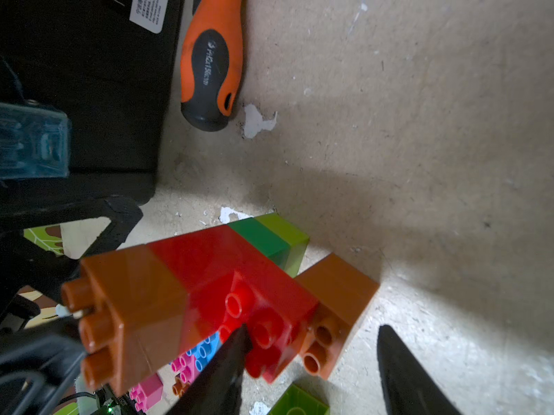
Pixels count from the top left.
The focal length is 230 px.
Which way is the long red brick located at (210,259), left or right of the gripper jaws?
Left.
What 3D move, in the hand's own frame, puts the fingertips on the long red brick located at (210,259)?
Left: 4.4 cm, then up: 2.5 cm, then forward: 1.7 cm.
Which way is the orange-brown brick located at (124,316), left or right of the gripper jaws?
Left.
